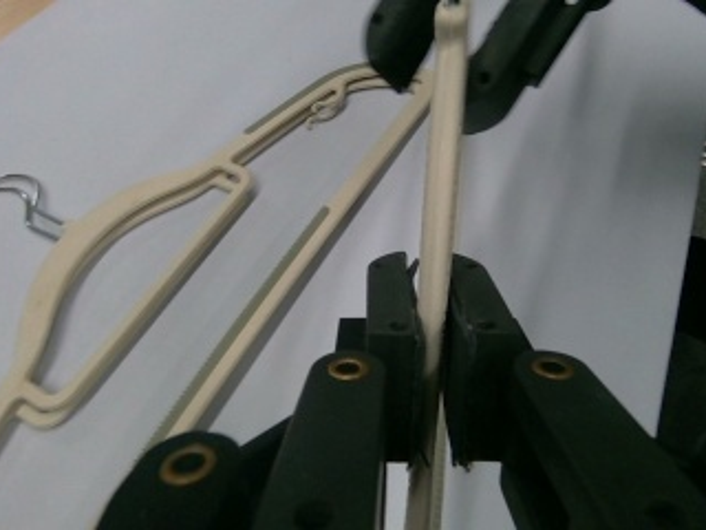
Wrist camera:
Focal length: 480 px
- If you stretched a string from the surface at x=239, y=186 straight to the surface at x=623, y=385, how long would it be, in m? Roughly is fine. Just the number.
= 0.22
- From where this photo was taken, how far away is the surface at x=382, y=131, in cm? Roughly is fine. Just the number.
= 30
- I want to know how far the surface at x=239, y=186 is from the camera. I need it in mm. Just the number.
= 276
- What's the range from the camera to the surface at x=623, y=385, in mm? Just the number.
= 206
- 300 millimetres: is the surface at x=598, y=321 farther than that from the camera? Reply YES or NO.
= NO.
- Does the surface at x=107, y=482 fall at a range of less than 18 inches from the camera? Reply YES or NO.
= YES.
